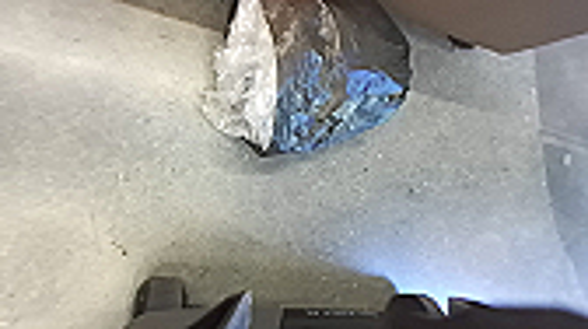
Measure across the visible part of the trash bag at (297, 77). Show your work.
Actual size ≈ 33.9 cm
Opposite edges: (218, 77), (407, 77)
Size in pixels = 407 - 218 = 189 px
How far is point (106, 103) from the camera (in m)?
0.562
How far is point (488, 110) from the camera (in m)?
1.007
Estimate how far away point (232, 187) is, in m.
0.646
